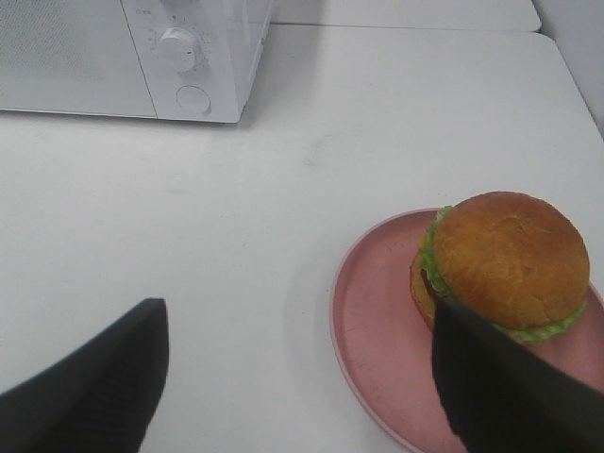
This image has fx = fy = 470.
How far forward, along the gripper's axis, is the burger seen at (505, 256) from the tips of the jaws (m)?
0.172 m or so.

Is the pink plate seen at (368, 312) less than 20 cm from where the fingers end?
No.

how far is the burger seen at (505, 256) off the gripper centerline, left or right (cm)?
About 13.5 cm to the right.

